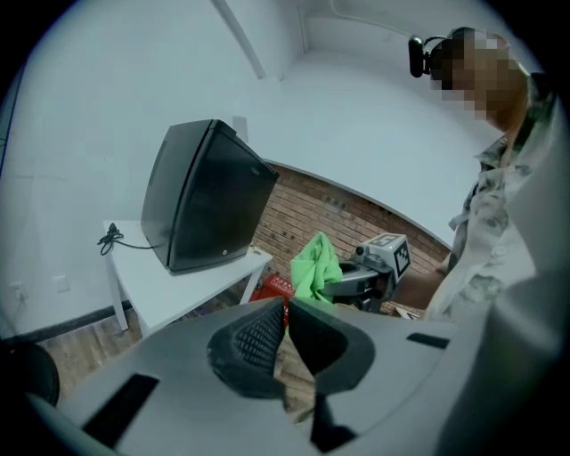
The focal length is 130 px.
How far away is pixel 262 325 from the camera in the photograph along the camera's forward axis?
7.6 cm

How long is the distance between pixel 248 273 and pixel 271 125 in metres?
1.189

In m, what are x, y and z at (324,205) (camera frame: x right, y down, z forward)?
(0.323, -0.193, 1.057)

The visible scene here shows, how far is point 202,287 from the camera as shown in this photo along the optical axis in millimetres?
372

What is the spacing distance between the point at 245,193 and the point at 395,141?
1190 millimetres

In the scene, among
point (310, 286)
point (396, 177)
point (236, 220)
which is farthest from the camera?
point (396, 177)

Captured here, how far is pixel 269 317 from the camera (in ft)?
0.275

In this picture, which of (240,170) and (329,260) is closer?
(329,260)

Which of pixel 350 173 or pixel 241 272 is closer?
pixel 241 272

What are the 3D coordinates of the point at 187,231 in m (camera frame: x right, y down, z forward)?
(-0.279, 0.006, 0.337)

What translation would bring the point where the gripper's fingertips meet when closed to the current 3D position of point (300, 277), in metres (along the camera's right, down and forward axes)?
(0.016, 0.021, 0.089)

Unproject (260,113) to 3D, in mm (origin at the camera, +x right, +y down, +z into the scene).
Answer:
(-217, -1034, 975)

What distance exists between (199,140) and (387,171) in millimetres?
1117

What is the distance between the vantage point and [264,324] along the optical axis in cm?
7.9

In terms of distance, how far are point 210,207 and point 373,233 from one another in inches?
43.74

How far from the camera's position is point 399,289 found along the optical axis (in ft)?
0.713

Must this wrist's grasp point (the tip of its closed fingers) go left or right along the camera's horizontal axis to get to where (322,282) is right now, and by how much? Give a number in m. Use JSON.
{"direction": "right", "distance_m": 0.044}

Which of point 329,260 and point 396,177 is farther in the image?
point 396,177

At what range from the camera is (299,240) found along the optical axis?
1.107m

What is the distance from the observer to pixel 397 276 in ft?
0.607

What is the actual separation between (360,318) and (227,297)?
1440 mm

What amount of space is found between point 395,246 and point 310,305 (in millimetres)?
201

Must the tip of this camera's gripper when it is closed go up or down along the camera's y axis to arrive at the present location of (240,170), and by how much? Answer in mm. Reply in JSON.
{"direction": "up", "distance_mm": 249}

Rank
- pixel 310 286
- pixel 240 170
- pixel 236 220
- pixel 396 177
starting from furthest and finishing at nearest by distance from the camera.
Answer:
pixel 396 177
pixel 236 220
pixel 240 170
pixel 310 286

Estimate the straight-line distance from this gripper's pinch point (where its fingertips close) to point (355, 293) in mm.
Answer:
138

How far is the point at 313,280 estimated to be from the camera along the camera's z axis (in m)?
0.181

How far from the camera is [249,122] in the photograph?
35.13 inches
